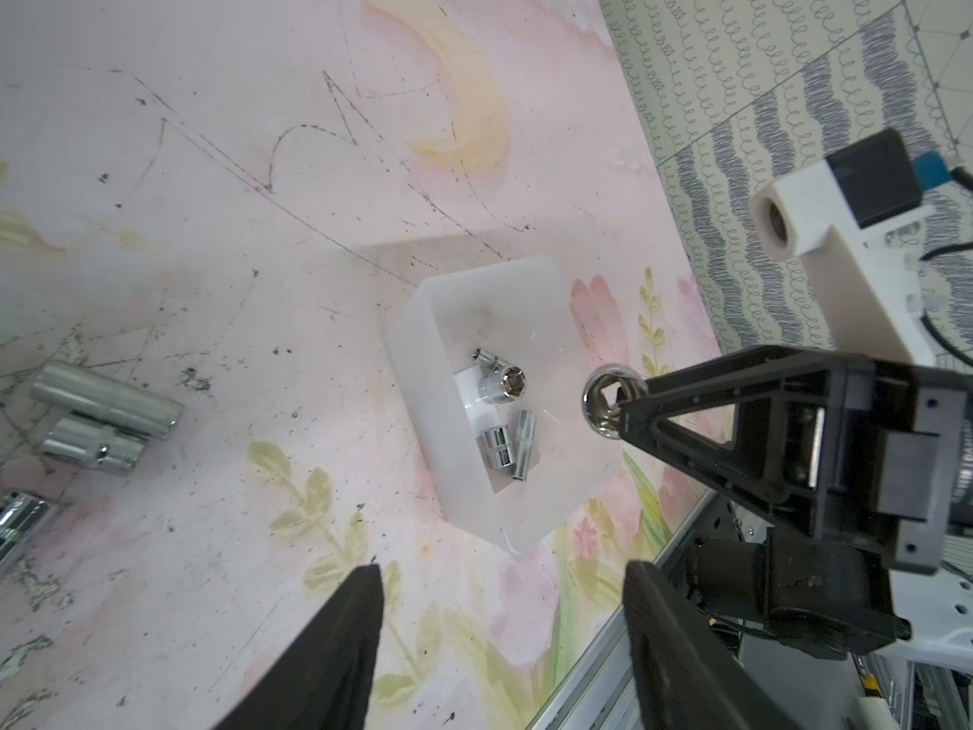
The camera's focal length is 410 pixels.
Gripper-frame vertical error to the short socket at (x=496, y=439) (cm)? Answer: 9.0 cm down.
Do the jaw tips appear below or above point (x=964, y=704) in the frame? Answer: Above.
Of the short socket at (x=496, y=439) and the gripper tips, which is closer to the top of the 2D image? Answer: The short socket at (x=496, y=439).
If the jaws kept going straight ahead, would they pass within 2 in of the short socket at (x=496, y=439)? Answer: No.
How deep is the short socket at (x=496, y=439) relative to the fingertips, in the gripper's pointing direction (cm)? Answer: Approximately 16.8 cm.
